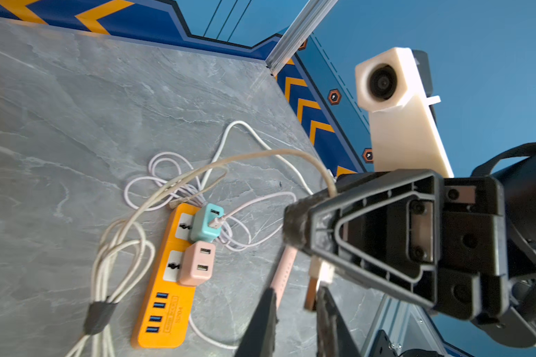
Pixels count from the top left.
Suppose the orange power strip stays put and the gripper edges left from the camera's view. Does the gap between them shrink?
yes
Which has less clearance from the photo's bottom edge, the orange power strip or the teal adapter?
the orange power strip
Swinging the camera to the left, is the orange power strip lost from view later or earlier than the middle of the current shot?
later
